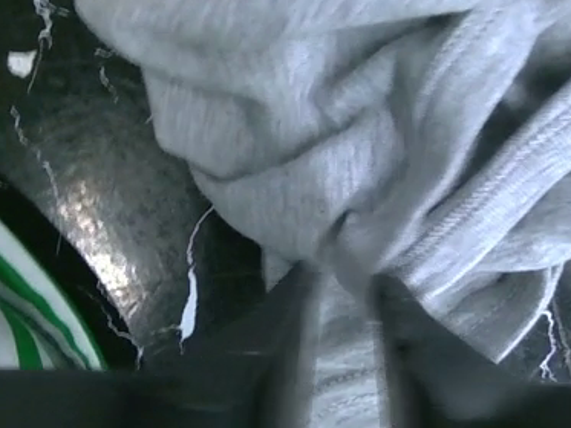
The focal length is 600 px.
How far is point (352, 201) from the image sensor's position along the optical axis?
12.9 cm

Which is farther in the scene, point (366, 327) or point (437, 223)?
point (366, 327)

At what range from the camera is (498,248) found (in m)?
0.137

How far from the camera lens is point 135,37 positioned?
12.4 centimetres

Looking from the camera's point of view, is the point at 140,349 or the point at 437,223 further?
the point at 140,349

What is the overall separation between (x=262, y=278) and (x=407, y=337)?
0.237 ft

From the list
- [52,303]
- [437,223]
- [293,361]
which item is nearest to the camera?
[293,361]

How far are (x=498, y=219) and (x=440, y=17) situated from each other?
0.044 metres

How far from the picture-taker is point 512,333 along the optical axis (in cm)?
15.5

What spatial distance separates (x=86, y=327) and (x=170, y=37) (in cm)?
7.2

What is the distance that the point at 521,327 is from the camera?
0.505ft

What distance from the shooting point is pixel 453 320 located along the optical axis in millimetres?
160

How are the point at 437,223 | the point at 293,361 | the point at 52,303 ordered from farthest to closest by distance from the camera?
the point at 52,303
the point at 437,223
the point at 293,361

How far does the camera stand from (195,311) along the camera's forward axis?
0.163m

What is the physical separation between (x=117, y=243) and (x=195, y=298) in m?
0.025

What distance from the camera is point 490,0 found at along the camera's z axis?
0.099m

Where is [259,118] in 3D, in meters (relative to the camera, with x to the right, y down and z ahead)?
(-0.005, -0.021, 0.130)

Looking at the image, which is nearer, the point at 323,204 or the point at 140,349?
the point at 323,204

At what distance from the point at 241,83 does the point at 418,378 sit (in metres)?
0.072

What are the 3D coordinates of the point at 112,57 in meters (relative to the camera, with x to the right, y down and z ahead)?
(-0.042, -0.038, 0.149)

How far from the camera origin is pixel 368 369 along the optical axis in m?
0.164

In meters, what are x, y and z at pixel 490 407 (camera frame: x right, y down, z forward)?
(0.014, 0.013, 0.040)
